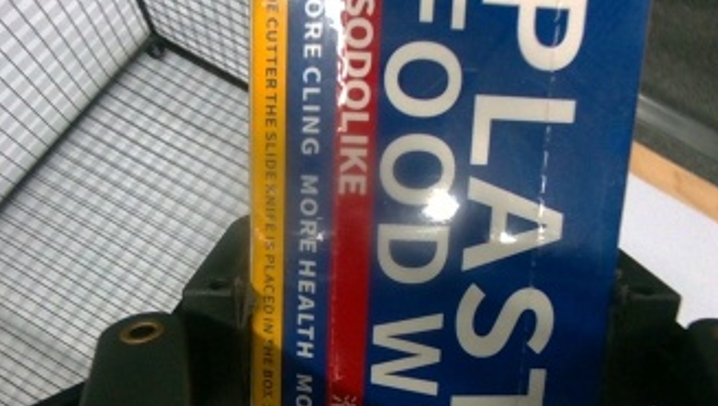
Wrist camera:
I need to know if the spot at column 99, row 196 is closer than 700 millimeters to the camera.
Yep.

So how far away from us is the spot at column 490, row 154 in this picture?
Roughly 58 millimeters.

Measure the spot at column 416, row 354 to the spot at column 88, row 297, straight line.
Roughly 356 millimeters.

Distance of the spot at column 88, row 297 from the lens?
Roughly 348 millimeters.

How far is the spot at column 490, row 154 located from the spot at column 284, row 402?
Roughly 42 millimeters.

